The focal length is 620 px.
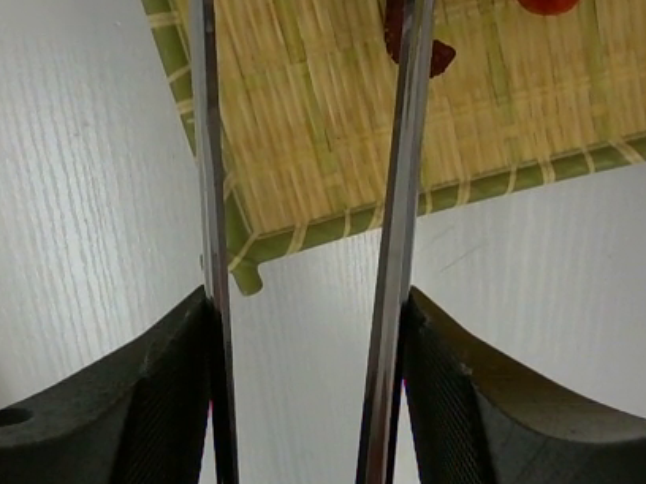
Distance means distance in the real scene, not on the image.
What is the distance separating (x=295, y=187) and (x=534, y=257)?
0.106m

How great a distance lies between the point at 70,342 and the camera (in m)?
0.259

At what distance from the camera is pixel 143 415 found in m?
0.084

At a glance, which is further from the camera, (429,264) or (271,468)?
(271,468)

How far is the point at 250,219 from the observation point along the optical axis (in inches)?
8.81

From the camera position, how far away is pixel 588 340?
27.6 centimetres

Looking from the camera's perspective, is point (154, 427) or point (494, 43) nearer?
point (154, 427)

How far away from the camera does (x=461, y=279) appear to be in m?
0.260

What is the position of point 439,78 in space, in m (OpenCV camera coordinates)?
(0.042, -0.059, 0.222)

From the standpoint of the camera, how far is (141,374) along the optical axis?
0.305ft

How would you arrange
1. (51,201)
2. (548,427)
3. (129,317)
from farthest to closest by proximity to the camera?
(129,317) → (51,201) → (548,427)

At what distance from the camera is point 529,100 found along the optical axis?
0.741ft

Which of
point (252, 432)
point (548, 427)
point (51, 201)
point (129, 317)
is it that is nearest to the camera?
point (548, 427)

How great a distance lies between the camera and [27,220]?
0.781 feet

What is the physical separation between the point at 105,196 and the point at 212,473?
138mm

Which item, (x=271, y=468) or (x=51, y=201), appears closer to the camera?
(x=51, y=201)

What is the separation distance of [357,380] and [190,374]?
0.170 m

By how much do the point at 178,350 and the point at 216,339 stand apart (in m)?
0.029

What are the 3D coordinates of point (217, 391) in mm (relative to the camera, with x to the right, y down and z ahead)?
(-23, 32, 135)

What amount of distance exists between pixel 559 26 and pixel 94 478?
212 mm

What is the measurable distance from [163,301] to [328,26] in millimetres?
127

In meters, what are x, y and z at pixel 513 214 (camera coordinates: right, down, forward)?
(0.077, -0.011, 0.251)

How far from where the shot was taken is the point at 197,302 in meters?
0.135
